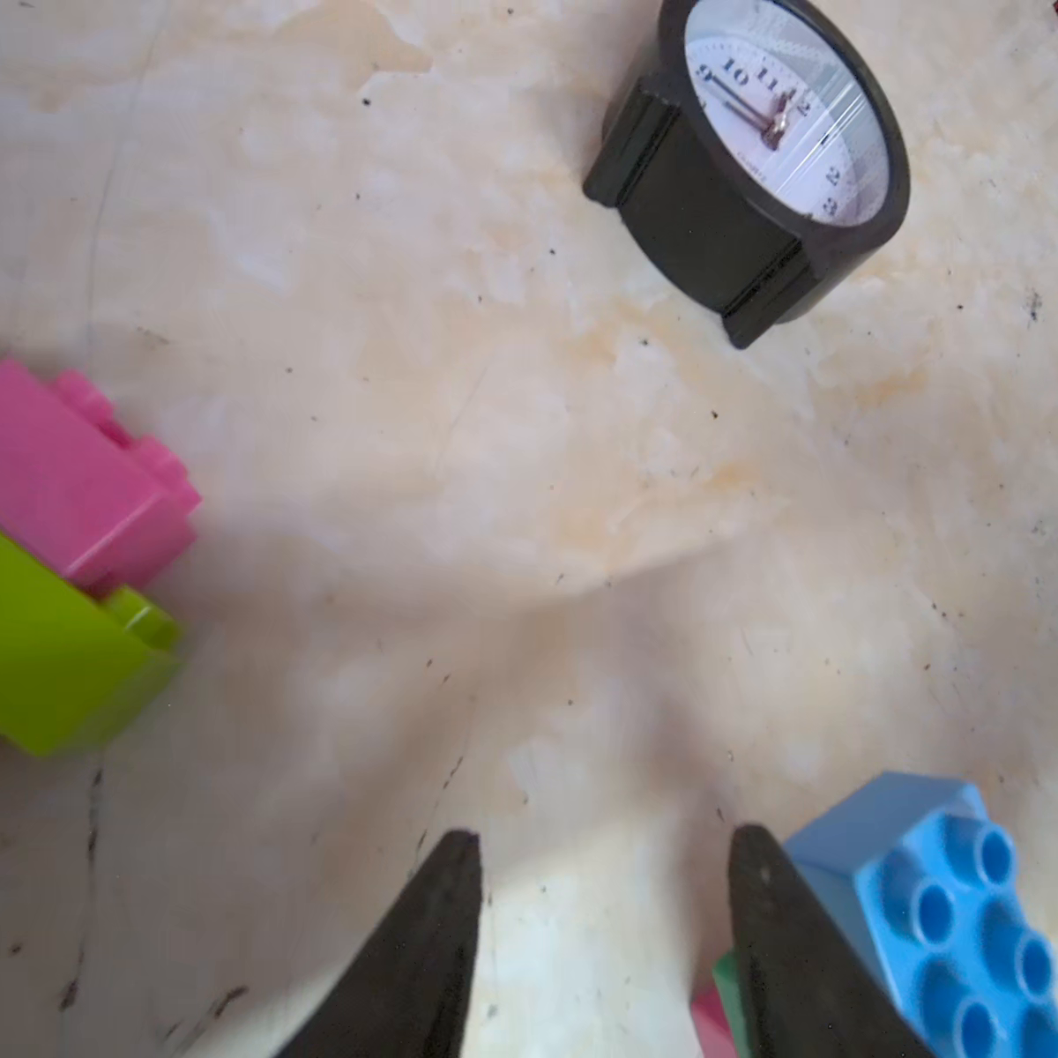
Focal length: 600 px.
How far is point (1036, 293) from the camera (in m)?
0.318
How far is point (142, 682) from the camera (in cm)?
10.4
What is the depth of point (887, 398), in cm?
24.3
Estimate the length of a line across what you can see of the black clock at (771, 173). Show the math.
Real size: about 9.0 cm
Edge pixels: (647, 45), (858, 263)
Size in pixels = sqrt((858 - 647)^2 + (263 - 45)^2) = 303 px
